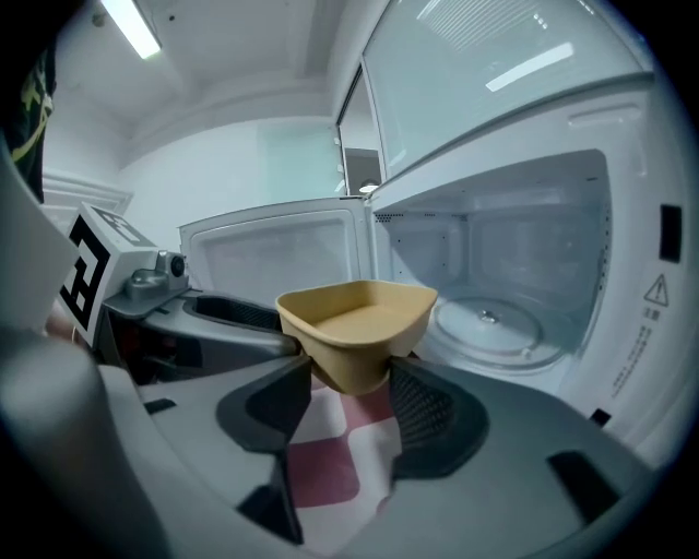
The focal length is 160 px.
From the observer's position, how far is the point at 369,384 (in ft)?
0.305

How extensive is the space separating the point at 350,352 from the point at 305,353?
0.034 metres

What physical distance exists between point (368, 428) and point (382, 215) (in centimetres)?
30.9

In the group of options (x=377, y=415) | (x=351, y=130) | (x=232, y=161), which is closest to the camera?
(x=377, y=415)

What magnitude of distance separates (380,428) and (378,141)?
120.2 cm

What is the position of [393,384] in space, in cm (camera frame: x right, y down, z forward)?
(2.5, 6.2, 8.3)

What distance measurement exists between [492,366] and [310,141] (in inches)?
84.96

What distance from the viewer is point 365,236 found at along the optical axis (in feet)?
0.947

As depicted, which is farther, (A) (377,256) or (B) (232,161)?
(B) (232,161)

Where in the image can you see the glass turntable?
(490, 324)

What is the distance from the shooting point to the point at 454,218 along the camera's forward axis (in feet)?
1.108

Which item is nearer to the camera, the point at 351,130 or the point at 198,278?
the point at 198,278

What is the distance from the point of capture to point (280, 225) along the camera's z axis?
25.7 centimetres

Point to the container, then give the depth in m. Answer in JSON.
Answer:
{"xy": [356, 329], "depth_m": 0.148}

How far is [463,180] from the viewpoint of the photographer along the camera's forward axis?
4.30 inches

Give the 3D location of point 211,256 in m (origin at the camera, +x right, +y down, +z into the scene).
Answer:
(-0.245, -0.037, 0.240)

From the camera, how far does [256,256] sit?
264 mm

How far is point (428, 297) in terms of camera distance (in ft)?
0.507

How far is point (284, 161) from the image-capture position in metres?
1.454
